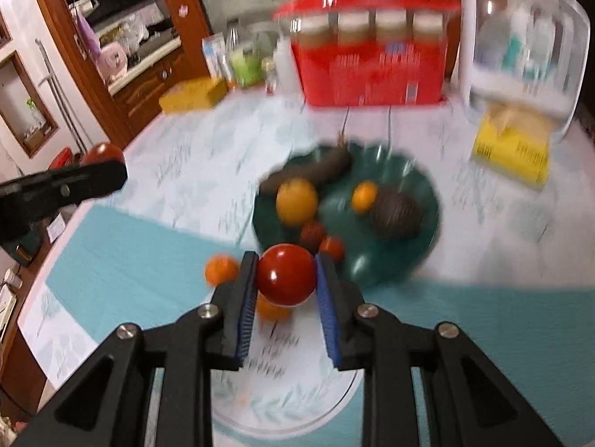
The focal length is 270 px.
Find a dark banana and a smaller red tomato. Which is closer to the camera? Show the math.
Dark banana: at (311, 167), depth: about 37.1 cm
Smaller red tomato: at (285, 274), depth: about 11.1 cm
Depths: 11.1 < 37.1
Closer: smaller red tomato
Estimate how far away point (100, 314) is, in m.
0.308
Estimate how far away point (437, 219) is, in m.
0.281
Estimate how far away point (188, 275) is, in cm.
33.2
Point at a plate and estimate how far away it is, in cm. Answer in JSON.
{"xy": [418, 238], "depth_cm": 28.1}
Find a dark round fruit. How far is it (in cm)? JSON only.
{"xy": [396, 214], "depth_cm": 26.9}
